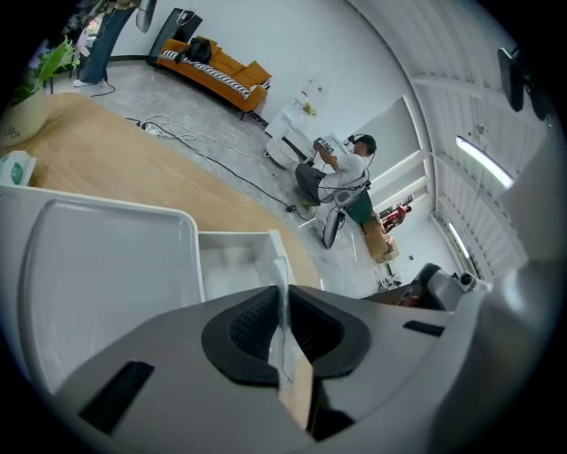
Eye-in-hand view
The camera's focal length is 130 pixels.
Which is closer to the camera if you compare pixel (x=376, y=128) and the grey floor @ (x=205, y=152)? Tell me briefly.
It's the grey floor @ (x=205, y=152).
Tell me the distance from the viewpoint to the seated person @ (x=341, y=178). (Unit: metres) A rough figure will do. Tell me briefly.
Maybe 1.2 m.
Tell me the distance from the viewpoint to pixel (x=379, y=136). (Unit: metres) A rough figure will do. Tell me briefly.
2.1 m from the camera.
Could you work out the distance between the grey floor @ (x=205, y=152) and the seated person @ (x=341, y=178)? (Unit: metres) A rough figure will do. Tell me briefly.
It's about 1.2 m.
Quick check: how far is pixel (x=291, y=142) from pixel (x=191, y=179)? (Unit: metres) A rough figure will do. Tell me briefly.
Estimated: 2.5 m.
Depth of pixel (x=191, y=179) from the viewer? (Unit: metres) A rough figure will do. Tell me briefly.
About 0.2 m.
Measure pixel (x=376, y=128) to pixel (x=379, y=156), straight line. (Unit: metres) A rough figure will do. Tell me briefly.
0.7 m
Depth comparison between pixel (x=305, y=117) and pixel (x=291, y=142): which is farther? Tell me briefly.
Pixel (x=291, y=142) is farther.
